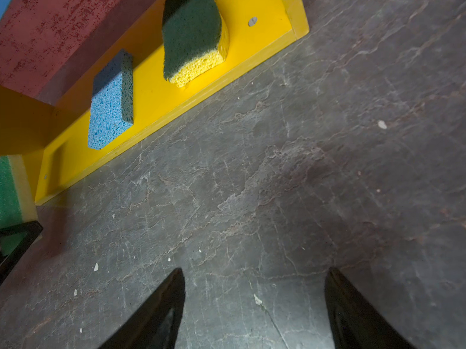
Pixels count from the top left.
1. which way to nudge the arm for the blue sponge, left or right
With respect to the fingers, the blue sponge is located on the left.
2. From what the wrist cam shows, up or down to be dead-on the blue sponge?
For the jaws to point directly at the blue sponge, the camera frame direction is up.
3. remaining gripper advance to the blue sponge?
The remaining forward travel before the fingers are even with the blue sponge is 22.3 centimetres.
